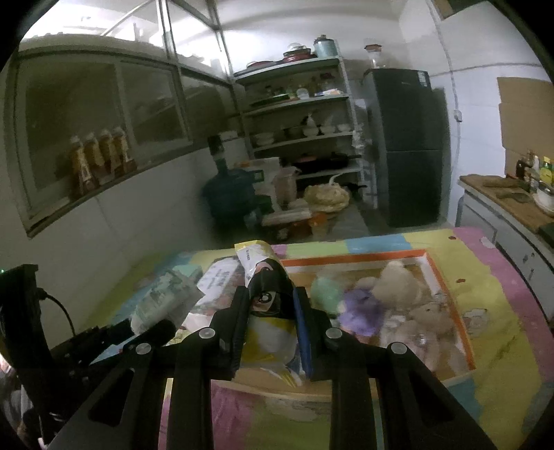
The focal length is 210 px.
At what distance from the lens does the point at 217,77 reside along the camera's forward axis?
144.3 cm

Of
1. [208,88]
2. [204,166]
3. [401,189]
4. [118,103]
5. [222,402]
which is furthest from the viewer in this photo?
[401,189]

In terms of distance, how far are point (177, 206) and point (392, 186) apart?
5.495ft

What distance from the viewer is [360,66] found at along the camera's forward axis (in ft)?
4.918

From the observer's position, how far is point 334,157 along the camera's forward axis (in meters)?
1.851

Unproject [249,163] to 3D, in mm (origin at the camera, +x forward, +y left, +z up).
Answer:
(1313, 153, 467)

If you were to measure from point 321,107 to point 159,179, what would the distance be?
1699 mm

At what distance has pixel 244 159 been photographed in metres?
1.778

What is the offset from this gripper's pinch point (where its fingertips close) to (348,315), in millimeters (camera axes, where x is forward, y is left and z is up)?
(88, -83, -52)

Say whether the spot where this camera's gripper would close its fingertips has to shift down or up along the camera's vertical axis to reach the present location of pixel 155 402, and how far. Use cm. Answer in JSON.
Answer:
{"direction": "down", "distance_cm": 1.8}

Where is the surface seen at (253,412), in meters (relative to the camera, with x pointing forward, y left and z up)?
(0.174, 0.021, -0.193)

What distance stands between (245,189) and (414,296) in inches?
37.66

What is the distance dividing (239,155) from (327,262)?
153.3 cm

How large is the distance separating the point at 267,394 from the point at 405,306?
18.7 cm

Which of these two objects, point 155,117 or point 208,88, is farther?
point 208,88

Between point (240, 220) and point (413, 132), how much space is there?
158.2 centimetres

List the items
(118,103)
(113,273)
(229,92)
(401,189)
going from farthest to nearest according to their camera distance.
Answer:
1. (229,92)
2. (401,189)
3. (118,103)
4. (113,273)

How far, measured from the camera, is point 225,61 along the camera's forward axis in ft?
5.444

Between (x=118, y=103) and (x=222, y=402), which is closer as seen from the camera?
(x=222, y=402)

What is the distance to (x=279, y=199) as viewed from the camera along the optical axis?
1.487m

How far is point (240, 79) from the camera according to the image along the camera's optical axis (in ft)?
5.143

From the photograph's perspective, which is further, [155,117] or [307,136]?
[307,136]

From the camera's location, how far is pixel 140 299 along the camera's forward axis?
0.413 metres

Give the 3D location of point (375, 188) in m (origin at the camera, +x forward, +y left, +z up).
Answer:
(2.014, -1.076, 0.500)

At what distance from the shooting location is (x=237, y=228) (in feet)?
3.637

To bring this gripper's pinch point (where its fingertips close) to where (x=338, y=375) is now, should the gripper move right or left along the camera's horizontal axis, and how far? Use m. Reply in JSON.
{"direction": "right", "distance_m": 0.020}

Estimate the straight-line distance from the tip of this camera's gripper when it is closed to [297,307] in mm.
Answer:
35
